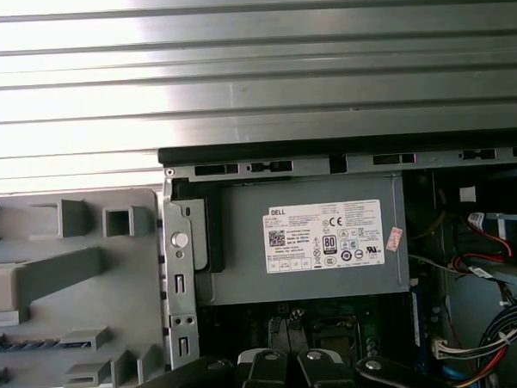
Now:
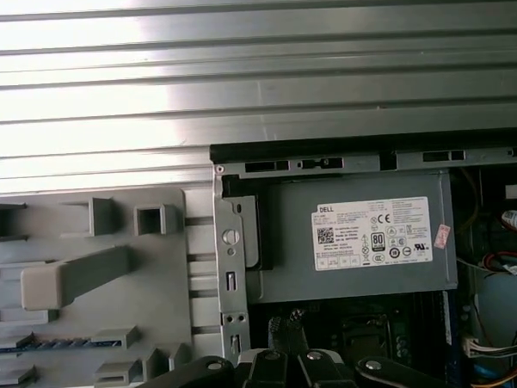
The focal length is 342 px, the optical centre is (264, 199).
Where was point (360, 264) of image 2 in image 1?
[311, 267]
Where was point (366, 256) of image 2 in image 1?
[317, 259]
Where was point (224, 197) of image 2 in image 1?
[173, 200]
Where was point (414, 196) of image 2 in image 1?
[366, 199]
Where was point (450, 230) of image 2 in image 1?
[402, 232]
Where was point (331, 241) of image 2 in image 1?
[282, 244]
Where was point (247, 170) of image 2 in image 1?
[197, 173]
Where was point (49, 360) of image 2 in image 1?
[20, 362]
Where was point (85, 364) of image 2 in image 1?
[56, 365]
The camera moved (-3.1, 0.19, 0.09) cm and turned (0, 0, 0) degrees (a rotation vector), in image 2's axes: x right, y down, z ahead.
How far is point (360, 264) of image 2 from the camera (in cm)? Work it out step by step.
Match in image 1: (311, 267)
Lens distortion: small
With the camera's turn undone = (311, 267) rotated by (0, 0, 0) degrees = (311, 267)
Disparity in x = 311 - 360 = -49 px
Pixels from centre = 311 - 264 = 47 px
Depth = (focal length * move right - pixels from centre * move ahead) / disparity = (342 * (-3.1) - 47 * 0.09) / (-49) = (-1060.2 - 4.23) / (-49) = -1064.43 / (-49) = 21.7 cm
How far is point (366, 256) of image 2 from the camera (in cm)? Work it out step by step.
Match in image 1: (317, 259)
Lens distortion: small
With the camera's turn undone = (317, 259) rotated by (0, 0, 0) degrees = (317, 259)
Disparity in x = 317 - 366 = -49 px
Pixels from centre = 317 - 264 = 53 px
Depth = (focal length * move right - pixels from centre * move ahead) / disparity = (342 * (-3.1) - 53 * 0.09) / (-49) = (-1060.2 - 4.77) / (-49) = -1064.97 / (-49) = 21.7 cm
